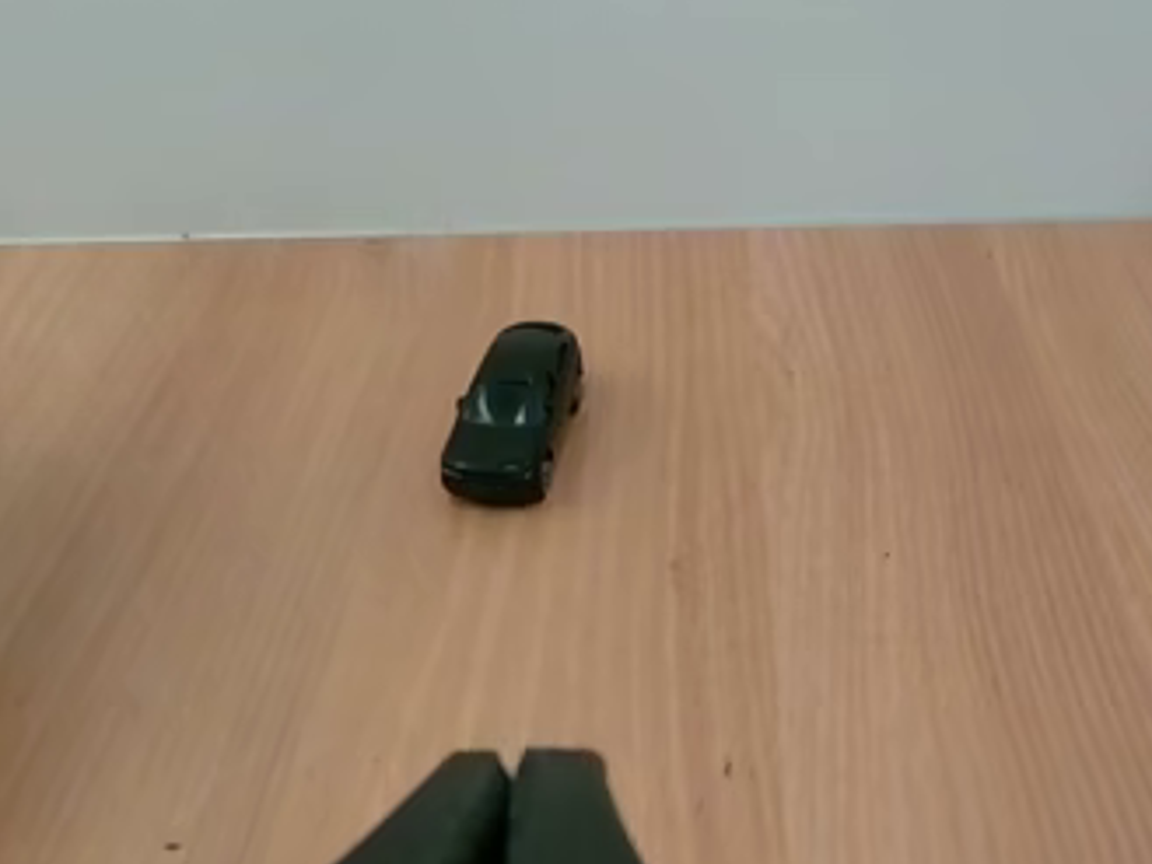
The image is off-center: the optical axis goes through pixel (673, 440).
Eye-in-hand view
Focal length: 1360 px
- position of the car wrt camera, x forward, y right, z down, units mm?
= [369, -39, -16]
